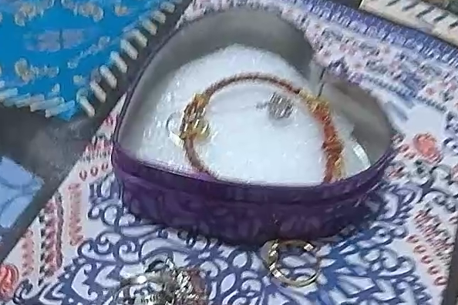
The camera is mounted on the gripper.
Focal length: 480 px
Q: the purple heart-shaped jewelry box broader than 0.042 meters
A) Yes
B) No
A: A)
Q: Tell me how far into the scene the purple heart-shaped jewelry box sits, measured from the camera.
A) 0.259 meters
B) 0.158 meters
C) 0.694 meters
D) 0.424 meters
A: B)
